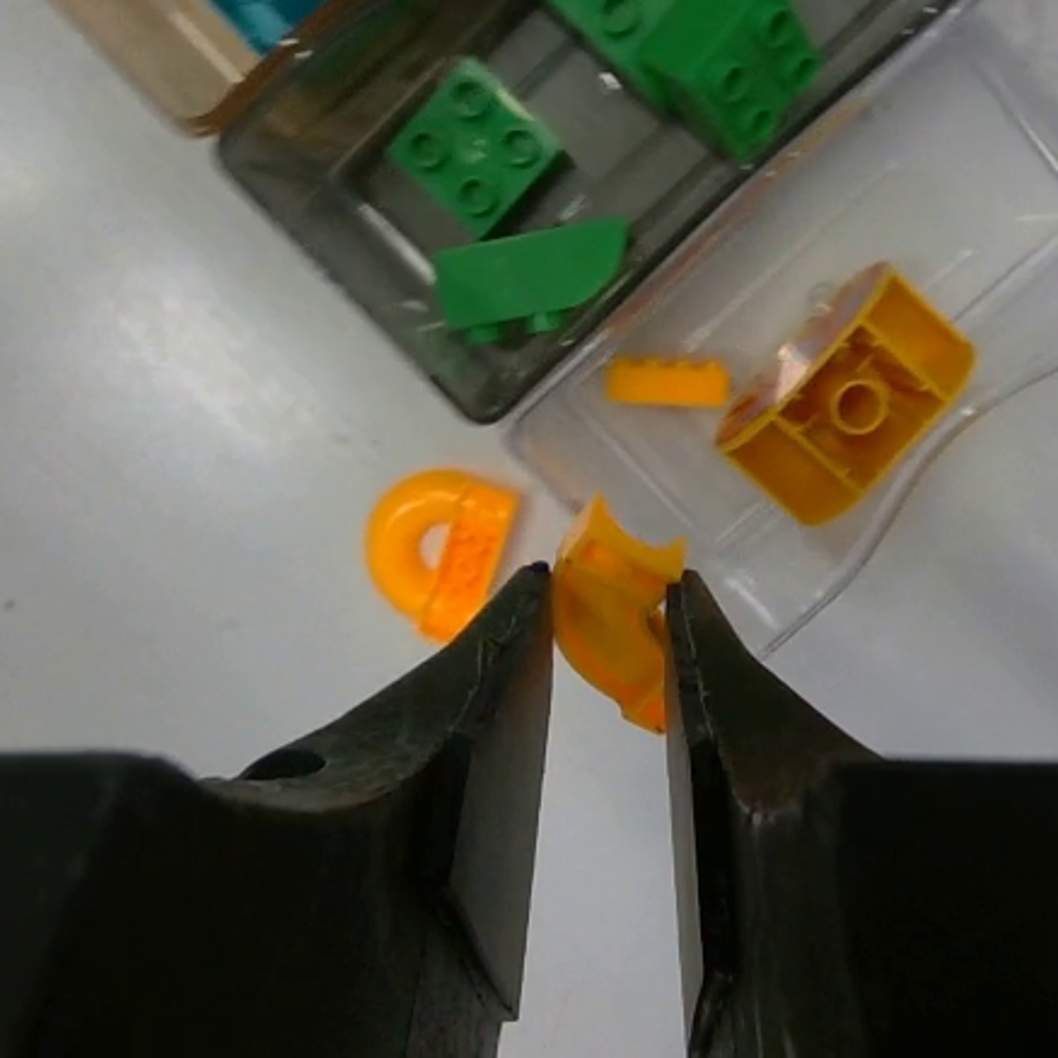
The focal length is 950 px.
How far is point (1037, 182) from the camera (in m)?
0.26
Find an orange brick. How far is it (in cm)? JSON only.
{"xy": [853, 392], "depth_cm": 23.2}
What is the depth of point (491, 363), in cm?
22.7
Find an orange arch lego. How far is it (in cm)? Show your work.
Pixel: (443, 544)
Opposite edges: (409, 620), (458, 471)
Apparent span = √((458 − 409)² + (620 − 471)²) = 157 px
Real span ≈ 4.7 cm
Distance from the camera = focal length × real span ÷ apparent span = 950 × 4.7 ÷ 157 = 28.4 cm
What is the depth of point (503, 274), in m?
0.23
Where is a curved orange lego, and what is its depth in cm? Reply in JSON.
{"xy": [624, 624], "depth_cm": 11.6}
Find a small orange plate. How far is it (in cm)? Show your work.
Pixel: (667, 382)
Opposite edges: (604, 381), (730, 384)
Apparent span = √((730 − 604)² + (384 − 381)²) = 126 px
Real span ≈ 3.4 cm
Distance from the camera = focal length × real span ÷ apparent span = 950 × 3.4 ÷ 126 = 25.6 cm
